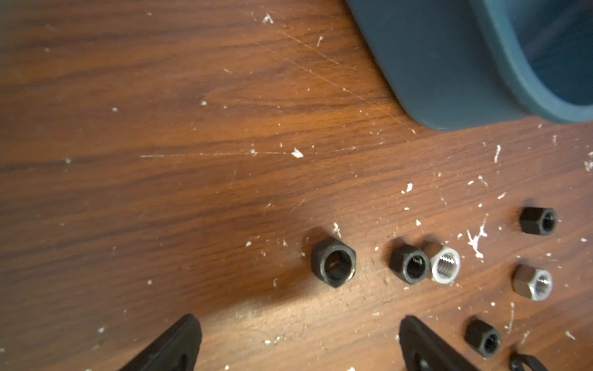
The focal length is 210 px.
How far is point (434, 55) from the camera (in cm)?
9.0
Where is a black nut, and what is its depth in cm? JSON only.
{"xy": [332, 255], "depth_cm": 12.5}
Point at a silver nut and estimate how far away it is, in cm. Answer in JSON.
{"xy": [532, 280], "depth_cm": 16.3}
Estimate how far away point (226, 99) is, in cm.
10.8
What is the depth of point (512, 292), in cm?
17.6
